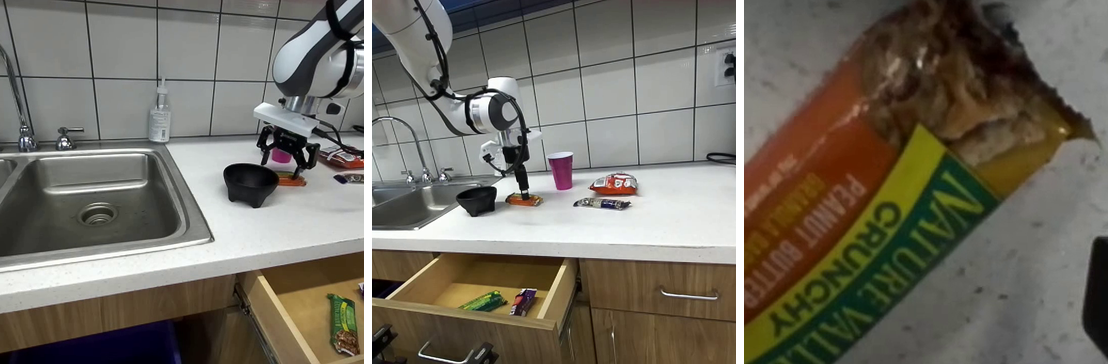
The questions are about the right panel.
(1) Is the orange granola bar located at (827, 225) out past 9 inches from the camera?
Solution: No.
(2) I want to know how far the point at (825, 288) is from the camera.
Solution: It's roughly 6.4 inches from the lens.
(3) camera to the point at (1015, 38) distance pls
Solution: That's 6.2 inches.
(4) How far is it from the orange granola bar located at (827, 225) over to the point at (778, 186)?
Solution: roughly 0.5 inches
(5) Depth to the point at (778, 186), please.
Solution: Estimated at 6.0 inches.
(6) At what distance from the camera does the point at (1036, 52) appear?
Solution: It's roughly 7.3 inches from the lens.
(7) Estimate depth: the point at (920, 111).
Solution: 6.1 inches, roughly.
(8) Which is farther from the spot the photo was taken from, the point at (1006, 281) or the point at (745, 284)?
Solution: Looks like the point at (1006, 281).
